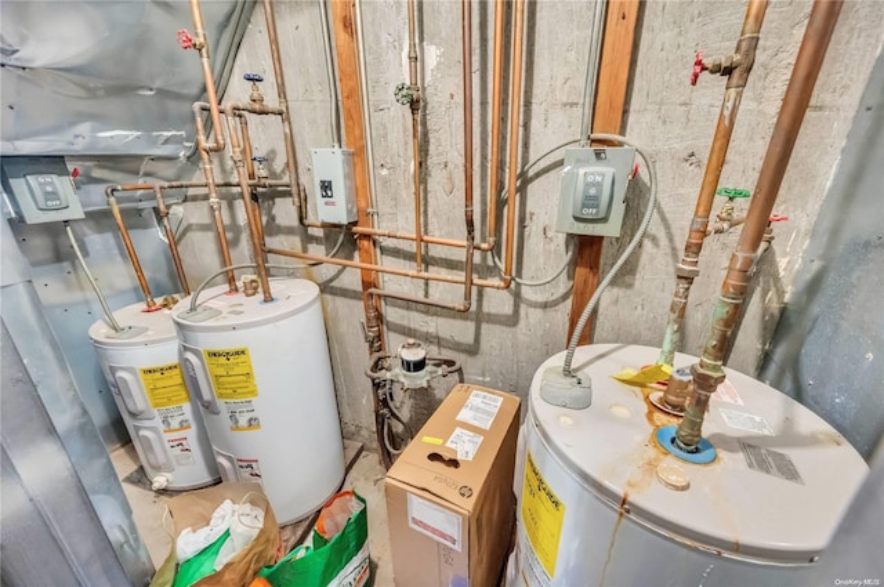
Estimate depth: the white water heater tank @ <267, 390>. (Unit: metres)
Approximately 1.300 metres

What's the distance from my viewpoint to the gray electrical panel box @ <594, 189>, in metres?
Approximately 1.096 metres

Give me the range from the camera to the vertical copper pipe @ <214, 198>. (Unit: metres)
Approximately 1.343 metres

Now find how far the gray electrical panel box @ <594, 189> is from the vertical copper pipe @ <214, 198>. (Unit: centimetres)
Approximately 115.2 centimetres

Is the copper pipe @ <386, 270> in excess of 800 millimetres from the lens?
Yes

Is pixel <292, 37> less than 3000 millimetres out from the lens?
Yes

